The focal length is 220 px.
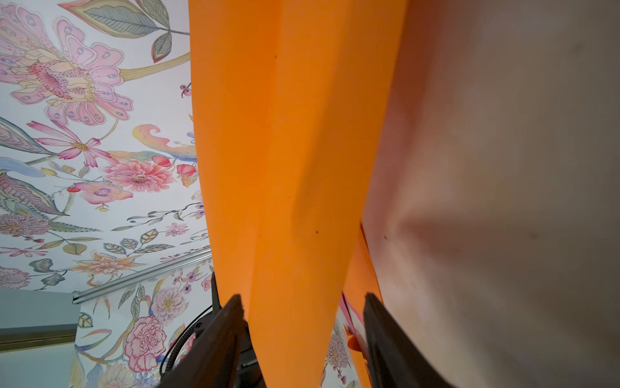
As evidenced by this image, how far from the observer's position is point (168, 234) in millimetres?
702

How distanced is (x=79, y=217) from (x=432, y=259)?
2.354 ft

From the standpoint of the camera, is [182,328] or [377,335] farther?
[182,328]

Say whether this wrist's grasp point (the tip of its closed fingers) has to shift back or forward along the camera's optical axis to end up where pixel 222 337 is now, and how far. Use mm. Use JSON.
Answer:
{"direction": "back", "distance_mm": 24}

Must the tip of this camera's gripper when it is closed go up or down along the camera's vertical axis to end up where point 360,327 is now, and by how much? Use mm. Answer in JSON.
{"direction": "down", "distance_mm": 124}

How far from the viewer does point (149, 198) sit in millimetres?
532

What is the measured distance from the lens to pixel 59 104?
1.011 feet

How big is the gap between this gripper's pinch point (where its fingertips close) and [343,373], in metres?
0.831

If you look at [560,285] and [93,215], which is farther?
[93,215]

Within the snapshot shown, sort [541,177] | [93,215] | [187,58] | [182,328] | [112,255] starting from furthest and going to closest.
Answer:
[182,328] > [112,255] > [93,215] > [187,58] > [541,177]

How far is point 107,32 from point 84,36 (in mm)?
25

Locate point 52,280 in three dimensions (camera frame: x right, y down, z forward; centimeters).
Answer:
(-82.2, 29.0, 71.0)

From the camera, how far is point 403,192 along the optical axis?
3.54 inches

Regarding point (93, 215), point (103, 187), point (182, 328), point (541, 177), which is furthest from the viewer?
point (182, 328)

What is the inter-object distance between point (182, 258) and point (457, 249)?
1004mm

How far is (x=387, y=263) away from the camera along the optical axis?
130 millimetres

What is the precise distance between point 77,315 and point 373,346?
1.234 metres

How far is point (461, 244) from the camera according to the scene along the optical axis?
66 mm

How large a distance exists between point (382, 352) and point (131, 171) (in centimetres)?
53.9

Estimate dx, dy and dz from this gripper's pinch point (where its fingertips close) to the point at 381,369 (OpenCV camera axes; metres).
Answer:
(0.028, 0.012, -0.016)

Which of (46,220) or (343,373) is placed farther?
(343,373)

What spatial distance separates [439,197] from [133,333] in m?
1.108

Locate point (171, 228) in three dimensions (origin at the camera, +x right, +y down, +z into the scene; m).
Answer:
(-0.411, 0.124, 0.679)

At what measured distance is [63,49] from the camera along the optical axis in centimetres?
26.3

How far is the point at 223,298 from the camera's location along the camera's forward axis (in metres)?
0.171

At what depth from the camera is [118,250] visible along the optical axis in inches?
26.96

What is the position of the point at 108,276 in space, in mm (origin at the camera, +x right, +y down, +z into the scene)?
(-733, 318, 814)
